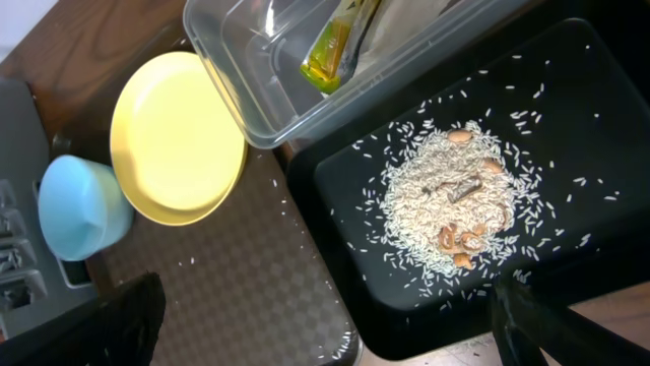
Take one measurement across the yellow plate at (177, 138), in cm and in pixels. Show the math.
True span ≈ 18.1 cm
Edge pixels: (133, 76), (210, 212)
Span in pixels = √((210 − 133)² + (212 − 76)²) = 156 px
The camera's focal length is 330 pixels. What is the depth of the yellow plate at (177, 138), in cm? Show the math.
Distance = focal length × true span / span in pixels = 330 × 18.1 / 156 = 38.3 cm
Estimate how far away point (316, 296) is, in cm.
31.8
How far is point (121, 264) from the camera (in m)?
0.409
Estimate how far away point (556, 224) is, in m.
0.246
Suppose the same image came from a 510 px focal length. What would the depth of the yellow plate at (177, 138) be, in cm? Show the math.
Distance = focal length × true span / span in pixels = 510 × 18.1 / 156 = 59.2 cm
